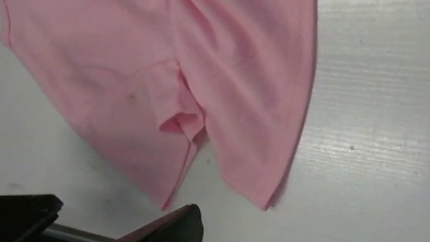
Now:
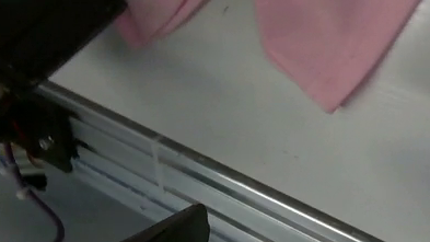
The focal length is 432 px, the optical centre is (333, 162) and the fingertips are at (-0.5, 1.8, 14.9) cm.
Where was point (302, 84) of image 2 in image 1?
[247, 196]
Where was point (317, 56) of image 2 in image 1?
[252, 177]
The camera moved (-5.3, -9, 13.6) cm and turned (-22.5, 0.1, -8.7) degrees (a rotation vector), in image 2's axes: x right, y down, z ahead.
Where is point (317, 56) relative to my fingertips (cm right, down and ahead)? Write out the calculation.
Match in image 1: (252, 177)
Lens distortion: small
Corrected for the turn = (252, 177) rotated by (22.5, -0.1, 8.7) degrees = (257, -13)
Parallax in y = -13 − 56 = -69 px
Pixels from centre = -13 − 162 = -175 px
Depth = (focal length × move down − pixels from centre × move ahead) ÷ parallax = (432 × (-9) − (-175) × 13.6) ÷ (-69) = (-3888 − (-2380)) ÷ (-69) = -1508 ÷ (-69) = 21.9 cm
Right of the camera = (x − centre x) × depth ÷ focal length = (317 − 333) × 21.9 ÷ 432 = -0.8 cm
Down from the camera = (y − centre y) × depth ÷ focal length = (56 − 162) × 21.9 ÷ 432 = -5.4 cm
Offset = (right, down, depth) − fingertips = (-0.8, -5.4, 21.9) − (-0.5, 1.8, 14.9) = (-0.3, -7.2, 7.0) cm
Between the fingers? no
